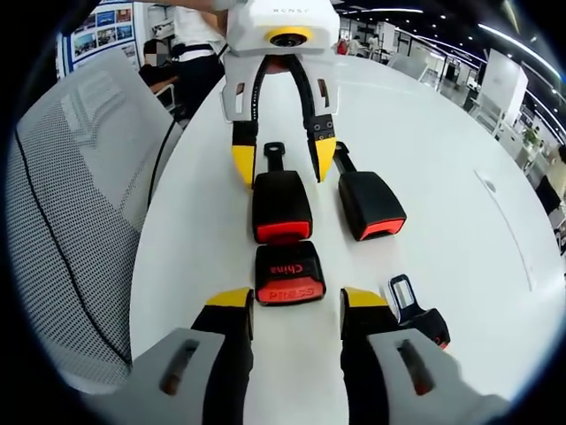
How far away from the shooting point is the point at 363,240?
0.173m

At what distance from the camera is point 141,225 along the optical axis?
0.664 feet

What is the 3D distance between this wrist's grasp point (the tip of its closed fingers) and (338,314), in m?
0.044

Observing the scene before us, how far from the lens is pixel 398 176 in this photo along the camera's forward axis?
0.751ft

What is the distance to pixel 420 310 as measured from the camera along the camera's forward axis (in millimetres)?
115

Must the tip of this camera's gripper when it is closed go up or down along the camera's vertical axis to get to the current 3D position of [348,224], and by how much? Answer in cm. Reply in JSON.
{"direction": "up", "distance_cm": 4.9}

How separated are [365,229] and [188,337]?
0.152 m

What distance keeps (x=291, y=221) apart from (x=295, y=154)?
0.132m

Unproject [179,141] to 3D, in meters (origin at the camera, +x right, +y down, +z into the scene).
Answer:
(-0.205, -0.132, 0.292)

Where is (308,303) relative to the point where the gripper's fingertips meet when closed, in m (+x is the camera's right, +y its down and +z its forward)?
(0.012, 0.013, 0.015)

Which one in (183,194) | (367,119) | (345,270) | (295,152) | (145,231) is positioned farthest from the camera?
(367,119)

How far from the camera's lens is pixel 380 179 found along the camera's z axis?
186mm

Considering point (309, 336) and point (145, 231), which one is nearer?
point (309, 336)

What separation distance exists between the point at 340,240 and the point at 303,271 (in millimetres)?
62

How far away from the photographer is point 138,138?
21.0 cm

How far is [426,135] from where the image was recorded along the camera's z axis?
30.9 cm

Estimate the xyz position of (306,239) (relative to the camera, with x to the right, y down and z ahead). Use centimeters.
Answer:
(1.7, 2.6, 17.6)

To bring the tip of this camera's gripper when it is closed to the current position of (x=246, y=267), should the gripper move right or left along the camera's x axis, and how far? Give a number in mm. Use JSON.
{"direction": "left", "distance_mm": 41}

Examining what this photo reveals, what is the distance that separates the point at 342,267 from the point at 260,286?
7.7cm

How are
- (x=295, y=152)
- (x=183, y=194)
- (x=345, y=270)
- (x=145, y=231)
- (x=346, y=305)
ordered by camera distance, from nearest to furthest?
1. (x=346, y=305)
2. (x=345, y=270)
3. (x=145, y=231)
4. (x=183, y=194)
5. (x=295, y=152)

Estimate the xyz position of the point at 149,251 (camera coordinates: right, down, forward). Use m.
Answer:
(-0.154, 0.044, 0.165)

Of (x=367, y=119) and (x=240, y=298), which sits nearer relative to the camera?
(x=240, y=298)

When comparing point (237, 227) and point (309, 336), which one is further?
point (237, 227)

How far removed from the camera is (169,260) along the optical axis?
0.160 meters

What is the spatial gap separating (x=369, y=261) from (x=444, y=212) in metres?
0.149

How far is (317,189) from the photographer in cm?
21.4

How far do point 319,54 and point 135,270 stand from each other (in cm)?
28.2
